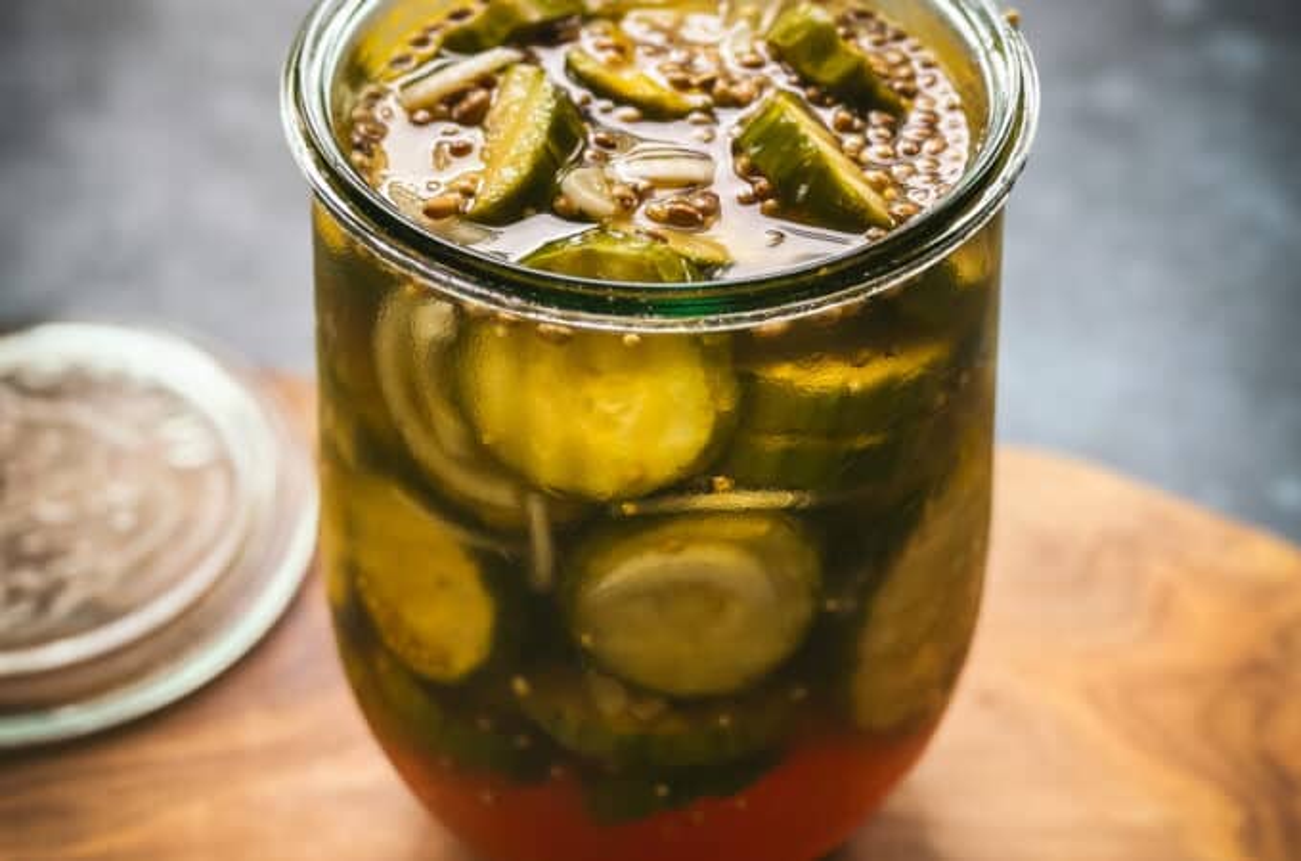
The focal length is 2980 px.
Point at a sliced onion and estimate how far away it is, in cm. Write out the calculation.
Position in the image: (456, 77)
Edges: (400, 100), (517, 50)
Size in pixels = √((517 - 400)² + (100 - 50)²) = 127 px
Physical size ≈ 1.8 cm
Distance = focal length · physical size / size in pixels = 2980 · 1.8 / 127 = 42.2 cm
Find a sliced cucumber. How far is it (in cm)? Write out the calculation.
Position in the image: (926, 607)
Edges: (881, 729), (984, 435)
Size in pixels = √((984 - 881)² + (729 - 435)²) = 312 px
Physical size ≈ 4.4 cm
Distance = focal length · physical size / size in pixels = 2980 · 4.4 / 312 = 42.0 cm
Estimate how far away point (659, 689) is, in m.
0.396
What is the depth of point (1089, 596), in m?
0.515
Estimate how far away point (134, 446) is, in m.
0.537
